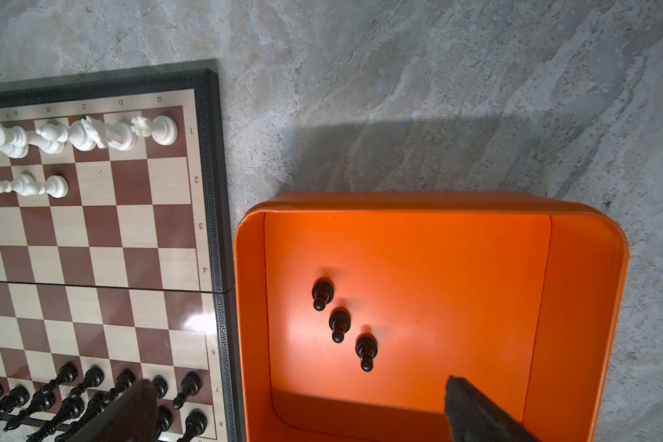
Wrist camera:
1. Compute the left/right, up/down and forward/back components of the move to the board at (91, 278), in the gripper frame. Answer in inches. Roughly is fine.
Left: 7 inches / down: 2 inches / forward: 5 inches.
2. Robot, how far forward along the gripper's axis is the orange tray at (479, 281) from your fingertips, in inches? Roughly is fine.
4 inches.
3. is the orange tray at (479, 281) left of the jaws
Nope.
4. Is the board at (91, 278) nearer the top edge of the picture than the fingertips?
Yep.
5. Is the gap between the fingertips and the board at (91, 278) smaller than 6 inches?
Nope.
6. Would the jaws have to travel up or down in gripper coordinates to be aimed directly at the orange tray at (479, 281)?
Down.
